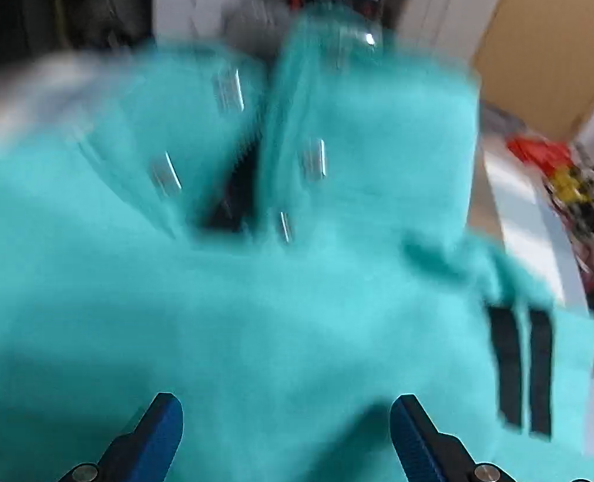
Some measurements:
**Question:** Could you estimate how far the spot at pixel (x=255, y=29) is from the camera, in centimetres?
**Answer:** 91.2 centimetres

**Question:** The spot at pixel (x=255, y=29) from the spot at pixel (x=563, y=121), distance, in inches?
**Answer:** 63.3 inches

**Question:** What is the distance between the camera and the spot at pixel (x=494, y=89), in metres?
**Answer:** 1.486 metres

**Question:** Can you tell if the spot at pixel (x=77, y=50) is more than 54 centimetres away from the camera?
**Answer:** yes

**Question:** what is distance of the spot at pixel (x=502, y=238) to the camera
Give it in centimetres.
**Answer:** 24.5 centimetres

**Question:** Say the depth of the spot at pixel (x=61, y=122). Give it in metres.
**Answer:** 0.253 metres

